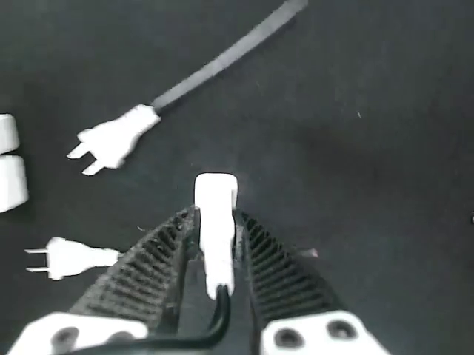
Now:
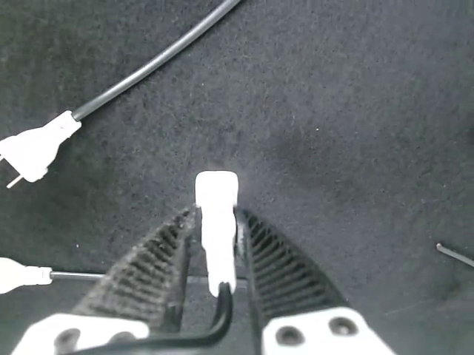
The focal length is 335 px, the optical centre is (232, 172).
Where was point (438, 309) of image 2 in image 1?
out of view
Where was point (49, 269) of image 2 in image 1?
[117, 250]
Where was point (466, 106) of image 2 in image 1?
out of view
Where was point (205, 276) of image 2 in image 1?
hidden
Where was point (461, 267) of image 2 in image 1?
out of view
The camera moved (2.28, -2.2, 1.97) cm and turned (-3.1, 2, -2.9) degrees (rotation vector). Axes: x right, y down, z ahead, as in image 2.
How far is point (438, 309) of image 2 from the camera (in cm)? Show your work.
In image 1: out of view, so can't triangulate
Estimated depth ~ 20.7 cm
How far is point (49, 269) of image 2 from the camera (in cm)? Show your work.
In image 1: (117, 250)
Lens distortion: small
With the camera's turn undone = (117, 250) rotated by (3.1, -2, 2.9) degrees = (102, 226)
Shift in x = 102 - 49 = 53 px
Pixels from centre = 102 - 232 = -130 px
Depth = (focal length * move right - pixels from centre * move ahead) / shift = (335 * 2.28 - (-130) * 1.97) / 53 = (763.8 - (-256.1)) / 53 = 1019.9 / 53 = 19.2 cm
